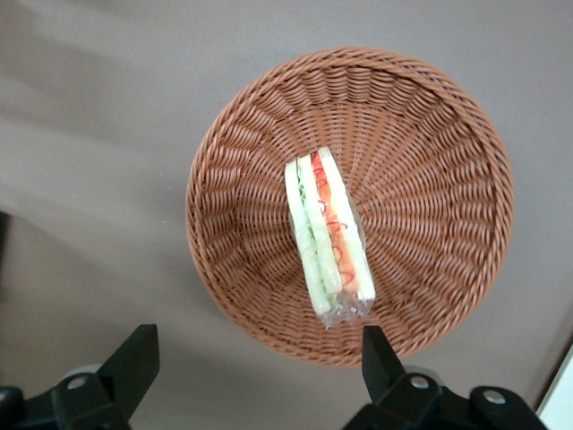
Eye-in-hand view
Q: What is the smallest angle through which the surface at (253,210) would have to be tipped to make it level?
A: 5°.
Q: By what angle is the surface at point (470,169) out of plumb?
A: 31°.
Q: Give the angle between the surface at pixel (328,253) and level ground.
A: 46°.
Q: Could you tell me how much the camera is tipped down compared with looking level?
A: 79°.
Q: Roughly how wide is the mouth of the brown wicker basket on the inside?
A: 27.5 cm.
